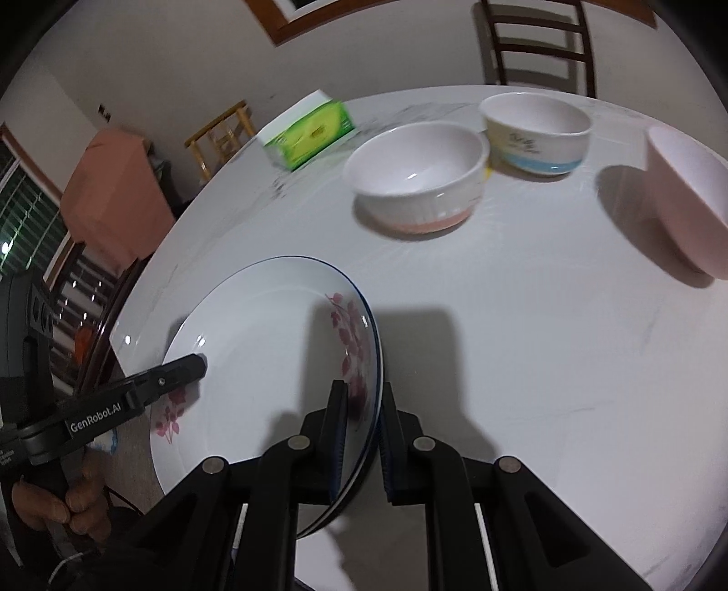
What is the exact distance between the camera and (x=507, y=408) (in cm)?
13.6

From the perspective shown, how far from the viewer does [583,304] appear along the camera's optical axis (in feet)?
0.461

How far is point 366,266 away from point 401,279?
0.112 ft

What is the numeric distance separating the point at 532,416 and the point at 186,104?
6.538 ft

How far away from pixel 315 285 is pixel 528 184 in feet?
0.707

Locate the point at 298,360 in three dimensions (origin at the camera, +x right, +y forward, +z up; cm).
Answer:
(-3.5, 15.6, -2.6)

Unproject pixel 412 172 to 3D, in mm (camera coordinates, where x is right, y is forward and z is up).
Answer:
(50, 233, 132)

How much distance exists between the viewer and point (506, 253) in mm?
182

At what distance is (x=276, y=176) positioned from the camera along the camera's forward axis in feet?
1.308

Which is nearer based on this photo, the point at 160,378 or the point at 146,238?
the point at 160,378

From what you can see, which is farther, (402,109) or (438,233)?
(402,109)

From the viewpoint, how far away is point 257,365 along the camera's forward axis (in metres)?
0.166

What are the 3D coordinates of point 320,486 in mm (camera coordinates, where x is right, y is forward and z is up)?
(-10, 64, -46)

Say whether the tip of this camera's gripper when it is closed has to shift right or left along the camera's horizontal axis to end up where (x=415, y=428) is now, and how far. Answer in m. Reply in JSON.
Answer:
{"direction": "right", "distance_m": 0.018}

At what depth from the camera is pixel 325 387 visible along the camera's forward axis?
14.3cm

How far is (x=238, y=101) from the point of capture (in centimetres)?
104.5

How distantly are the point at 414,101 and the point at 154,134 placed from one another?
84.32 inches

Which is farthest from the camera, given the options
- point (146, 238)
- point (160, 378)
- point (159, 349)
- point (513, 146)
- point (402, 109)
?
point (146, 238)

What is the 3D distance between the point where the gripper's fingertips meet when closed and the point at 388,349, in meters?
0.059

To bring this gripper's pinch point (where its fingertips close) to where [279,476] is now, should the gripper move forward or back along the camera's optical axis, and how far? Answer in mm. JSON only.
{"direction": "back", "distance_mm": 68}

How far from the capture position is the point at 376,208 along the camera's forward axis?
0.615 feet

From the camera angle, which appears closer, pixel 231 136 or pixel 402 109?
pixel 402 109

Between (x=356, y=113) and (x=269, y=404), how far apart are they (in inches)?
20.38

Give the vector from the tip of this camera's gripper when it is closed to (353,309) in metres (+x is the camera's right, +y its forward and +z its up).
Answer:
(-0.004, 0.005, 0.039)

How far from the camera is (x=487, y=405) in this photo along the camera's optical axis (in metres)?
0.141

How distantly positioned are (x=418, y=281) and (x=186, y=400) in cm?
18.7

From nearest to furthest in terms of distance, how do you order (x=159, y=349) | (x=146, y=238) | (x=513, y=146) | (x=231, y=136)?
(x=513, y=146)
(x=159, y=349)
(x=231, y=136)
(x=146, y=238)
